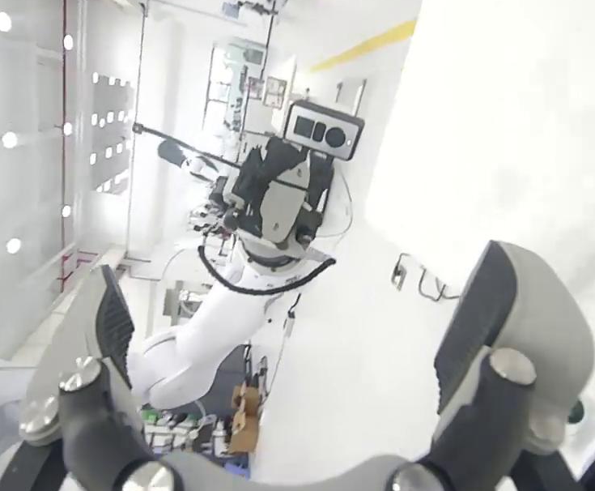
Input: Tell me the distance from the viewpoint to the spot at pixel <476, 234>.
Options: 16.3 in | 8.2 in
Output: 16.3 in
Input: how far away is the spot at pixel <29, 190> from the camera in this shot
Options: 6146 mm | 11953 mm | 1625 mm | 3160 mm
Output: 6146 mm
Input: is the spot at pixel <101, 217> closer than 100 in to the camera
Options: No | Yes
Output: No
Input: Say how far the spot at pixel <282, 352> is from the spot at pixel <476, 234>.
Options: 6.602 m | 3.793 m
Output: 3.793 m
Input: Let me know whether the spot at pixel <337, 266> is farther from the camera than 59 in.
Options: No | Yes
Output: Yes
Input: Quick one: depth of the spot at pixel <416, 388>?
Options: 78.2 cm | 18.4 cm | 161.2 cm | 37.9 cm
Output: 161.2 cm
